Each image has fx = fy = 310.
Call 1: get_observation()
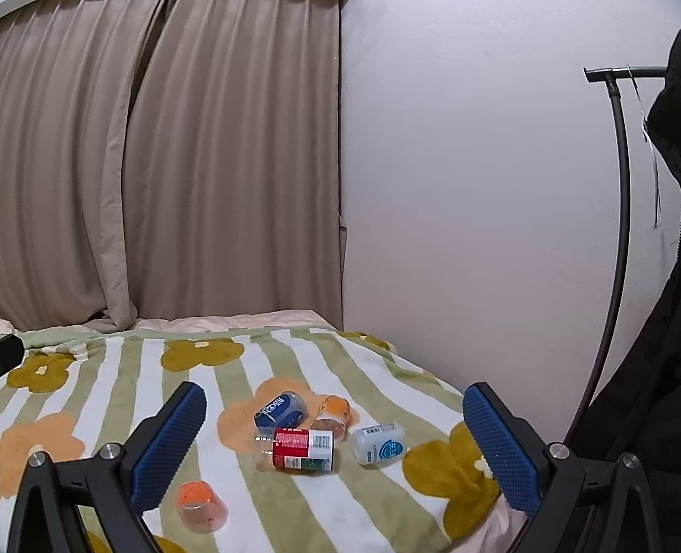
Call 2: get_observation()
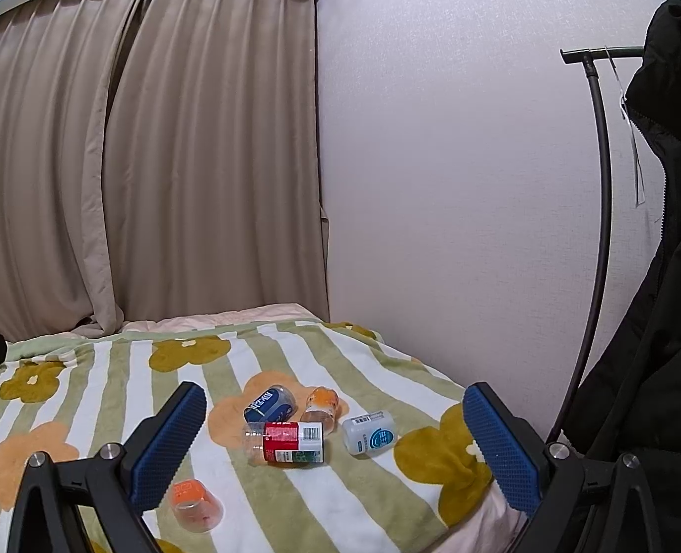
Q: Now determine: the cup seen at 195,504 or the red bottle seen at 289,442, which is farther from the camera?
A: red bottle
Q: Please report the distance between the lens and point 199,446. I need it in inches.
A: 16.5
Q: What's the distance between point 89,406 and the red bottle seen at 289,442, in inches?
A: 19.1
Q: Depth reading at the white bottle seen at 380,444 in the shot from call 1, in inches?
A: 16.3
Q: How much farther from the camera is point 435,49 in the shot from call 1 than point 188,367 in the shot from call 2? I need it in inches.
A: 4.2
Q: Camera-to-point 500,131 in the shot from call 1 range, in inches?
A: 24.7
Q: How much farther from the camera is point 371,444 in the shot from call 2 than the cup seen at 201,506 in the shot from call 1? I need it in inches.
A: 5.8
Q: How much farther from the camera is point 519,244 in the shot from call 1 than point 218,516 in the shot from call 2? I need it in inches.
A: 13.4
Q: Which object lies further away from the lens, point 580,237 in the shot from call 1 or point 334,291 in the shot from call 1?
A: point 334,291 in the shot from call 1
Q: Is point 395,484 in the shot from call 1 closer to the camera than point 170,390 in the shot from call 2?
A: yes
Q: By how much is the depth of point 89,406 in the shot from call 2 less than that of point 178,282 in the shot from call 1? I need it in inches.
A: 26.1
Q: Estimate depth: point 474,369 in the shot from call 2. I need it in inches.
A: 28.8
